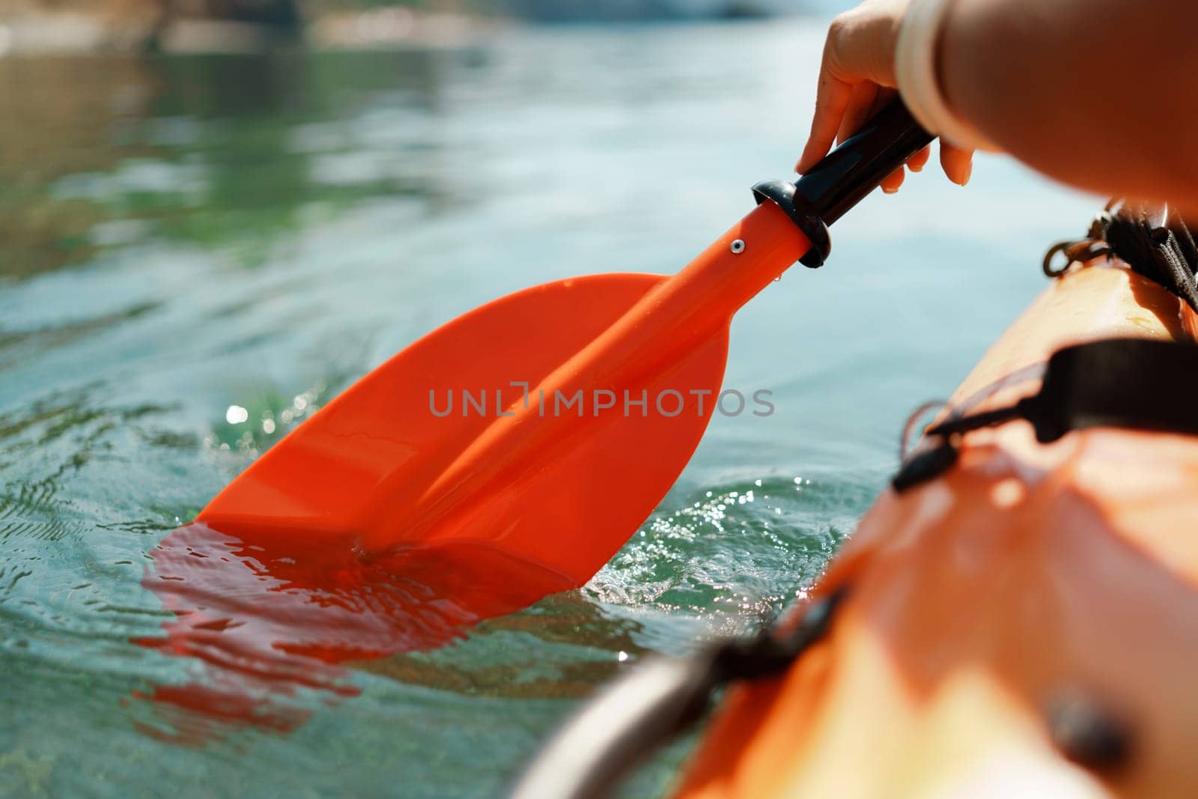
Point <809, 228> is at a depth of 814 mm.
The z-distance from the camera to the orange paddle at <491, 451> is 842 mm.
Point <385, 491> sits 865 mm from the camera.
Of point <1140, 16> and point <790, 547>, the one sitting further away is point <790, 547>.
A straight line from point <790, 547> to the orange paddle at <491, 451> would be 200 mm long.
